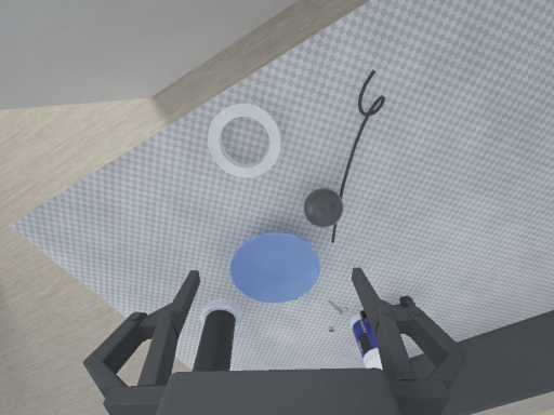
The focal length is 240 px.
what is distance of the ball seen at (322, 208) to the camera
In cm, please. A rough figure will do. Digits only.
37
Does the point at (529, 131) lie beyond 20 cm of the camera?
yep
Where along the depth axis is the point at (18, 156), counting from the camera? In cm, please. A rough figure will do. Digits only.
127
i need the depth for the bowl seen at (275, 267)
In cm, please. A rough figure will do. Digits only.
49
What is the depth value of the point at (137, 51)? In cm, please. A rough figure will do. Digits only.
62
